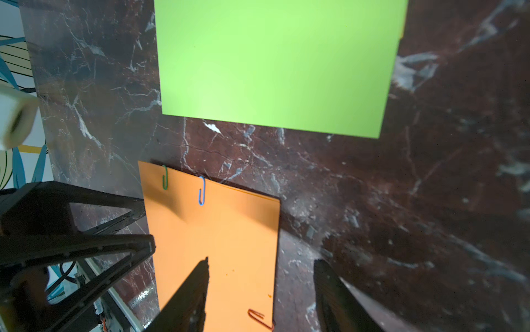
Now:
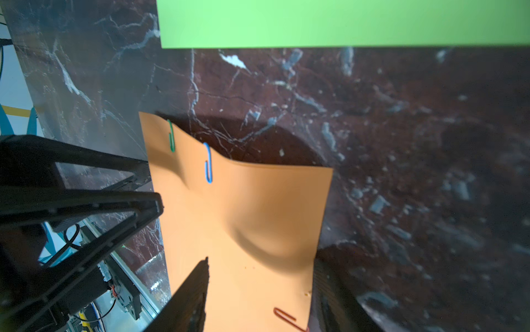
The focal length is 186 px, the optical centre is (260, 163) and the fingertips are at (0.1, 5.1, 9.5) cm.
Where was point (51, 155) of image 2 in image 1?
[68, 197]
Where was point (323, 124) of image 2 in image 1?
[271, 174]
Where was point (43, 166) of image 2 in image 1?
[60, 207]
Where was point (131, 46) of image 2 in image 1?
[139, 109]
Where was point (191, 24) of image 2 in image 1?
[184, 101]
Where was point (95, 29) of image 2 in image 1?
[111, 93]
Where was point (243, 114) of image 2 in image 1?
[220, 164]
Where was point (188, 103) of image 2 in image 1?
[180, 153]
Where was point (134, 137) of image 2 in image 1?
[136, 176]
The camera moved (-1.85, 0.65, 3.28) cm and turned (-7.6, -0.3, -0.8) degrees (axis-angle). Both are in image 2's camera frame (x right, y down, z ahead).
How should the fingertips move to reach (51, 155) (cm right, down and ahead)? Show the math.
In image 1: (68, 197)
Lens distortion: small
Corrected for the turn = (68, 197) rotated by (7.6, 0.3, 0.8) degrees = (72, 169)
Disparity in x = 72 - 51 = 21 px
Pixels from centre = 72 - 260 = -188 px
Depth = (focal length * move right - pixels from centre * move ahead) / disparity = (186 * (-1.85) - (-188) * 3.28) / 21 = (-344.1 - (-616.64)) / 21 = 272.54 / 21 = 13.0 cm
Right of the camera = (x - centre x) * depth / focal length = (51 - 260) * 13.0 / 186 = -14.6 cm
Down from the camera = (y - centre y) * depth / focal length = (155 - 163) * 13.0 / 186 = -0.6 cm
Offset = (right, down, depth) - fingertips = (-14.6, -0.6, 13.0) - (0.1, 5.1, 9.5) = (-14.7, -5.7, 3.5) cm
Would closing now pinch that exact spot? no
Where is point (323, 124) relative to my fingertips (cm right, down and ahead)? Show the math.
In image 1: (271, 174)
Lens distortion: small
Corrected for the turn = (271, 174) rotated by (7.6, 0.3, 0.8) degrees = (272, 149)
Disparity in x = 272 - 323 = -51 px
Pixels from centre = 272 - 260 = 12 px
Depth = (focal length * move right - pixels from centre * move ahead) / disparity = (186 * (-1.85) - 12 * 3.28) / (-51) = (-344.1 - 39.36) / (-51) = -383.46 / (-51) = 7.5 cm
Right of the camera = (x - centre x) * depth / focal length = (323 - 260) * 7.5 / 186 = 2.5 cm
Down from the camera = (y - centre y) * depth / focal length = (124 - 163) * 7.5 / 186 = -1.6 cm
Offset = (right, down, depth) - fingertips = (2.5, -1.6, 7.5) - (0.1, 5.1, 9.5) = (2.4, -6.7, -2.0) cm
Would closing now pinch that exact spot? no
